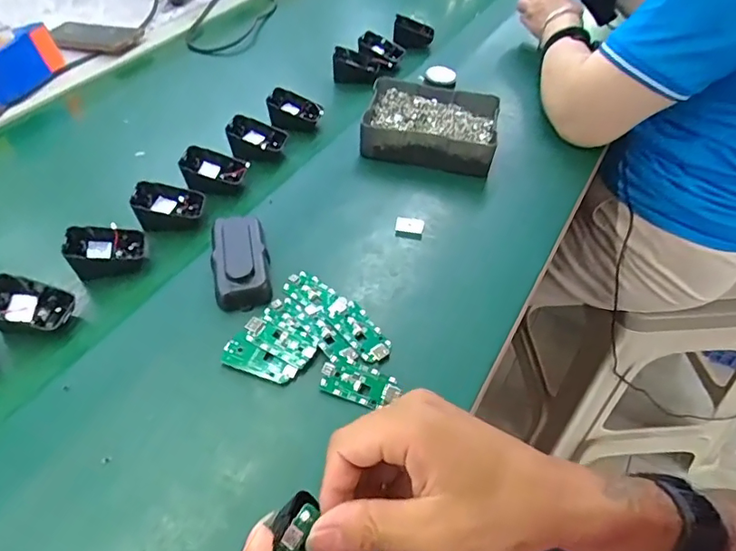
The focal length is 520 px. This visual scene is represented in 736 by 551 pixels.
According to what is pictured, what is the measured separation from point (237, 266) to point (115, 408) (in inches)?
5.99

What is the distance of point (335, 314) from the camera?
464mm

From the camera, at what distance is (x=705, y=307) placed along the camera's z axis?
2.621 feet

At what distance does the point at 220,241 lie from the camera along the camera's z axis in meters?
0.493

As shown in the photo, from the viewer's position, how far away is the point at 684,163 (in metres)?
0.669

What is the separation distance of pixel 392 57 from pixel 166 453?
672 mm

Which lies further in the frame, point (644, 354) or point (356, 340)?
point (644, 354)

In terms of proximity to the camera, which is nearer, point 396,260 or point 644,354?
point 396,260

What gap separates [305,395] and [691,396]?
3.990 feet

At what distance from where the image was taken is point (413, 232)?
552 millimetres

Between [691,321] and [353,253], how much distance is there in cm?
59.9

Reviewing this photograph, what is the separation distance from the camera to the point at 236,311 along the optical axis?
468mm

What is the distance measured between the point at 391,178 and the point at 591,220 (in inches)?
13.37

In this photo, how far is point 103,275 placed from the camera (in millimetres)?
496

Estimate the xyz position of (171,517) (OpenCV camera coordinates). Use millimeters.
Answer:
(-134, 165, 354)

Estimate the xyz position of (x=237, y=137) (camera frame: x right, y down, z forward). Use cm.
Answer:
(-15.6, -16.4, 61.7)

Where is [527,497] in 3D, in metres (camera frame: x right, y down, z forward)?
(0.071, 0.099, 0.231)

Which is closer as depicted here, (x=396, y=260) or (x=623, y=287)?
(x=396, y=260)

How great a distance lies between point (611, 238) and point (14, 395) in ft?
2.463

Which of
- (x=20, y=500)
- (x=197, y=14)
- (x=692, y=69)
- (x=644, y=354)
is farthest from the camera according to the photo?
(x=197, y=14)

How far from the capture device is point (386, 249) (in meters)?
0.534

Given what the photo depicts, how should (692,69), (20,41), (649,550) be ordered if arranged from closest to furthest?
(649,550)
(692,69)
(20,41)

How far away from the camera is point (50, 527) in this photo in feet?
1.145
